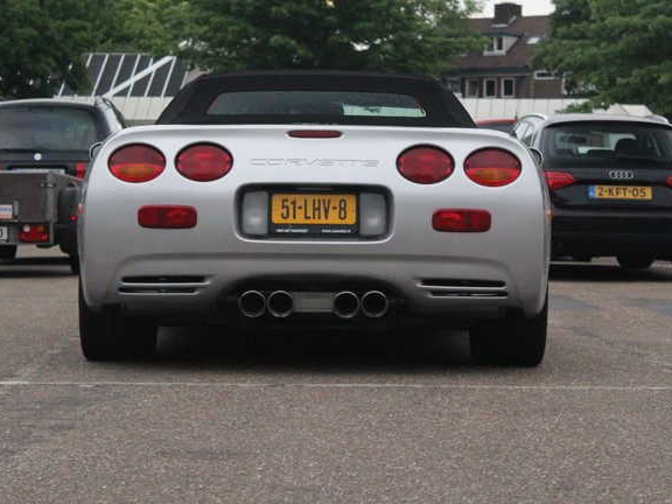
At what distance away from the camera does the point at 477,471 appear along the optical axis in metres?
5.11

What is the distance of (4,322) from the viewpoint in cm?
989

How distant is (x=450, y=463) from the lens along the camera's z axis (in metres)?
5.24

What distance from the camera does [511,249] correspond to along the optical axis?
7.19m

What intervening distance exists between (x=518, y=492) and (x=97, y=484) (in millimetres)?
1171

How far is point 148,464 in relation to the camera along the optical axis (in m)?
5.15

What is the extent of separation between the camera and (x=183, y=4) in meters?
63.3

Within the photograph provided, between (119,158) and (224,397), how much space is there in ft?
4.03

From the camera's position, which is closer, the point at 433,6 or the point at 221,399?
the point at 221,399

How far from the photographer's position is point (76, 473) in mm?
5020

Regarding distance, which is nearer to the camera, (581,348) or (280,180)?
(280,180)

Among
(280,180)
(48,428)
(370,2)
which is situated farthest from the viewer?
(370,2)

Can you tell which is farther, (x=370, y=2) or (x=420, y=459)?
(x=370, y=2)

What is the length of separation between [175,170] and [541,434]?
2.15 metres

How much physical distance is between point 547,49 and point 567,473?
51.1 meters

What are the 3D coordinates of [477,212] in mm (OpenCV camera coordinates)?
(584, -161, 7159)

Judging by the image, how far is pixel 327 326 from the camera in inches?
290

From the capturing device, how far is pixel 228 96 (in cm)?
827

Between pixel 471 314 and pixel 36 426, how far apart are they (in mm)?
2150

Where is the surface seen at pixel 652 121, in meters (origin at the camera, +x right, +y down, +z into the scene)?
(2.71, -1.11, 14.87)

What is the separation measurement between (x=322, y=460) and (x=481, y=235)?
2112 mm

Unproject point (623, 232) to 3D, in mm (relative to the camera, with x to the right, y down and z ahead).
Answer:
(2351, -157, 14207)

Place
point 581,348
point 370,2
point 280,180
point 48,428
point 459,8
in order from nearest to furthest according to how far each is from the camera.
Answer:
point 48,428, point 280,180, point 581,348, point 370,2, point 459,8
